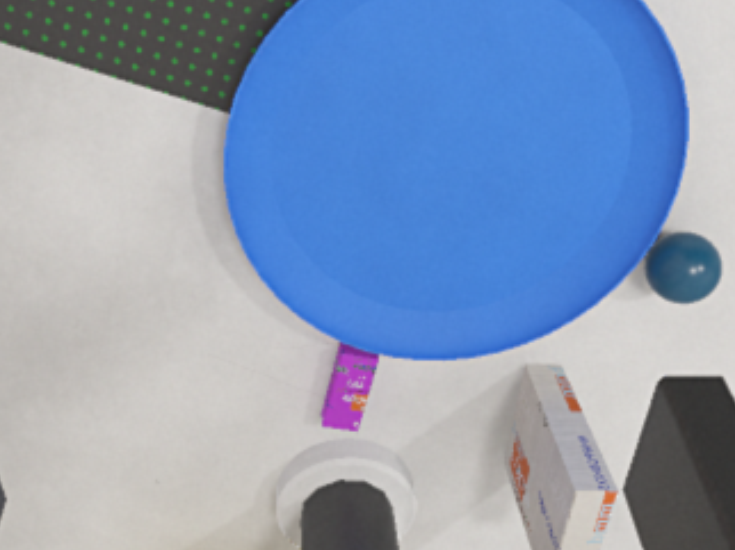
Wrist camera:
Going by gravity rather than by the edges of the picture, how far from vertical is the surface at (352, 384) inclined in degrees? roughly 90 deg
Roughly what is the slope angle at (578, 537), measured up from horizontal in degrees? roughly 1 deg
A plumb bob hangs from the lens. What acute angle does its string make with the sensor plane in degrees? roughly 59 deg
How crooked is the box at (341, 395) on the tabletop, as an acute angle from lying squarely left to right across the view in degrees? roughly 77 deg
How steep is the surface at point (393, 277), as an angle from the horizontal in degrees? roughly 0 deg
